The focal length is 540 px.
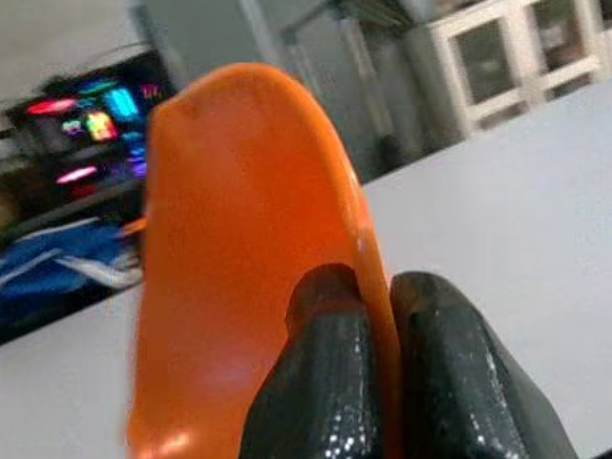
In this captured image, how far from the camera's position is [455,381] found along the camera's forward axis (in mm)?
62

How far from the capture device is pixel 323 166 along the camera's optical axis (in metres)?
0.092

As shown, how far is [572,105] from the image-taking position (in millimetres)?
804

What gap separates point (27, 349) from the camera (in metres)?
0.786

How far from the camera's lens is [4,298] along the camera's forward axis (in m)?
0.933

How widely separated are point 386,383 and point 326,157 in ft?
0.127

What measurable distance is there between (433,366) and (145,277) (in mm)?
151

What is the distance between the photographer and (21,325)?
3.159 feet

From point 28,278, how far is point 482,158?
760 millimetres

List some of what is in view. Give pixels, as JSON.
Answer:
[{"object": "orange plate", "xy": [238, 335]}]

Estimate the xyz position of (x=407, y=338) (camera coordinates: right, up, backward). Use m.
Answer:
(0.014, -0.015, -0.073)

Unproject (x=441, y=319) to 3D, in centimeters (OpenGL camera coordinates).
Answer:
(1.8, -1.2, -7.1)

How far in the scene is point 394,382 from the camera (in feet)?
0.241

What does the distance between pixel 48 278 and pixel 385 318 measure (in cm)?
97.4

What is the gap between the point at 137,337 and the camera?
20.8 centimetres
